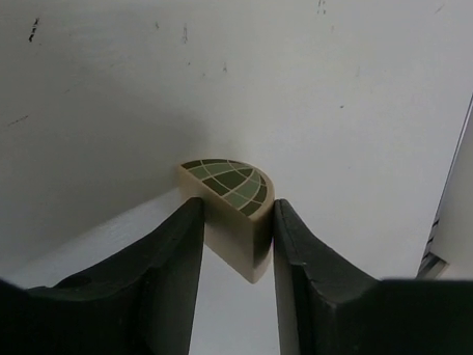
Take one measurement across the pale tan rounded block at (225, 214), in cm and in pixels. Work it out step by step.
Actual size ≈ 3.8 cm
Edges: (225, 160), (225, 261)
Apparent size = 261 - 160 = 101 px
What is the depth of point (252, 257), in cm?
13.6
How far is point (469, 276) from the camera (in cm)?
54.5
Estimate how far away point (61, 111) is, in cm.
11.6
